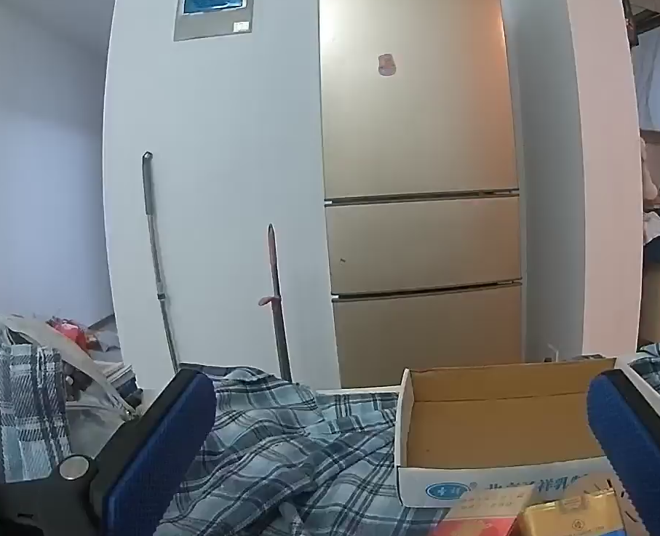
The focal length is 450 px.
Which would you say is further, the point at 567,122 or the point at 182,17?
the point at 182,17

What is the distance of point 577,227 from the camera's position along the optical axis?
1265 mm

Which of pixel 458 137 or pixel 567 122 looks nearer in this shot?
pixel 458 137

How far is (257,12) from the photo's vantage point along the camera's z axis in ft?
5.09

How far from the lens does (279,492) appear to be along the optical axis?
0.978 ft

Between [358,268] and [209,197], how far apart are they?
781 mm

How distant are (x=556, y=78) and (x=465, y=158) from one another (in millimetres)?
550

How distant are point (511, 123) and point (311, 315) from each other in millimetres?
1017

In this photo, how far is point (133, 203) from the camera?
5.491 ft

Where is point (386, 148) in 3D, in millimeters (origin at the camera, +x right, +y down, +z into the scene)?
(143, -310, 1121)

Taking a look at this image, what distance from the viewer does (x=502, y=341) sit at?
118.3cm

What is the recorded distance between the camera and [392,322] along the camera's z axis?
118.2cm

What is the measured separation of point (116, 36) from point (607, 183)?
78.06 inches

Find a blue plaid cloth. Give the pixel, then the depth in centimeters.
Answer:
(287, 486), 30.7 centimeters

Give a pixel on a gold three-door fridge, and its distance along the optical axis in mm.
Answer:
[418, 144], 1117 mm

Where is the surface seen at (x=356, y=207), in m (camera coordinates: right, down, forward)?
(0.067, -0.155, 1.147)

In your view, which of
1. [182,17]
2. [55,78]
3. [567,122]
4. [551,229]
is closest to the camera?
[567,122]

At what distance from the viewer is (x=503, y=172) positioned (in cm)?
112.3

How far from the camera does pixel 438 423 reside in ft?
1.38
